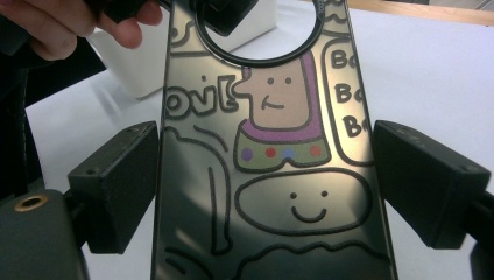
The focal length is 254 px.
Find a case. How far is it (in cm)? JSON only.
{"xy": [274, 175], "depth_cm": 8.2}
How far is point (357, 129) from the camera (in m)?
0.087
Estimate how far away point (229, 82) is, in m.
0.096
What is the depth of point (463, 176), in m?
0.061
